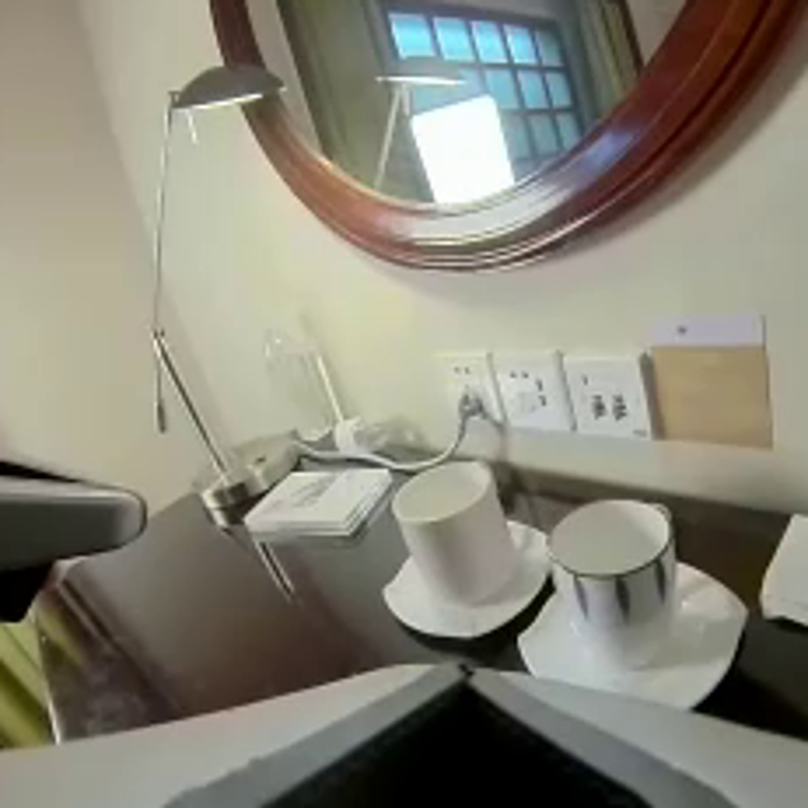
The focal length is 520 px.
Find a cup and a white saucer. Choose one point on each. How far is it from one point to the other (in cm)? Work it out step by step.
Cup: pixel (610, 550), depth ≈ 30.1 cm
White saucer: pixel (694, 655), depth ≈ 30.8 cm
Offset across the image ≈ 10.0 cm
Depth offset = 30.8 - 30.1 = 0.7 cm
Total distance = sqrt(offset across the image^2 + depth offset^2) = sqrt(10.0^2 + 0.7^2) = 10.0 cm
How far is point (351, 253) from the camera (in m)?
0.697
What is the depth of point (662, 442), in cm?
48.5
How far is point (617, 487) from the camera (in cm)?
54.0
